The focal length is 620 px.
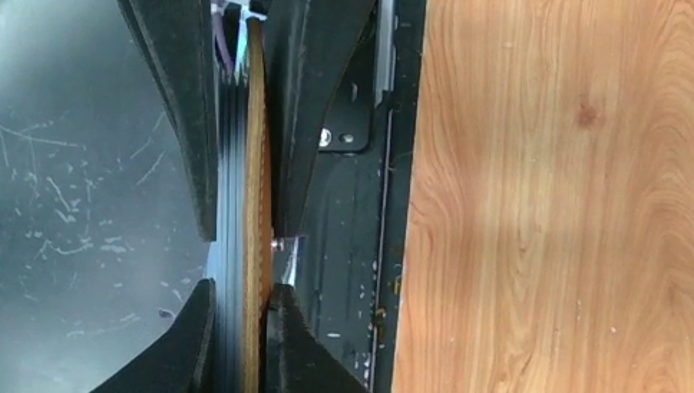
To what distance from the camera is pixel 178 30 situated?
120 mm

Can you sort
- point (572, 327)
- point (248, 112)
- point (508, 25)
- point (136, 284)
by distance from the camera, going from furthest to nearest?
point (136, 284) > point (508, 25) > point (572, 327) > point (248, 112)

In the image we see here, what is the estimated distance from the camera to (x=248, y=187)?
133 mm

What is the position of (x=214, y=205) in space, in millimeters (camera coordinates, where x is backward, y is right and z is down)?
(-139, -30, 2)

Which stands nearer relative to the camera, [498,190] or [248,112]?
[248,112]

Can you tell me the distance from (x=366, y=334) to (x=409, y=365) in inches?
1.45

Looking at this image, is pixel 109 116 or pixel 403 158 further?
pixel 109 116

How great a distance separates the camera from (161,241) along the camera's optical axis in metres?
0.501

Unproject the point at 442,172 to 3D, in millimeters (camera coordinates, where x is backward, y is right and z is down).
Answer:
(-459, 67, -17)

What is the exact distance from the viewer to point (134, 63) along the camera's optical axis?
53.4 centimetres

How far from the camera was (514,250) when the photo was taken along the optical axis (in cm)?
43.9

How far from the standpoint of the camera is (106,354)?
49.6cm

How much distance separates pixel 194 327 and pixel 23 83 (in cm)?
55.1

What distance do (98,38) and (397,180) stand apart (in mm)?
308

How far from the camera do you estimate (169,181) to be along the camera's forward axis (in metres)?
0.507

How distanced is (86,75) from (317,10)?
488mm

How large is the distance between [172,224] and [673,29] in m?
0.389

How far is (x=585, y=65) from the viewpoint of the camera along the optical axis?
1.469 ft

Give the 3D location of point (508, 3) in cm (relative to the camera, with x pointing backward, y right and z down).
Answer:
(-46.7, 11.5, -14.0)

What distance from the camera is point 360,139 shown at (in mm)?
471

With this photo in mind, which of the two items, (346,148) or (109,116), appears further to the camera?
(109,116)

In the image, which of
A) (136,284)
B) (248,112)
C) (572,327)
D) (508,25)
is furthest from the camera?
(136,284)

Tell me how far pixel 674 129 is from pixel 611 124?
0.037 metres
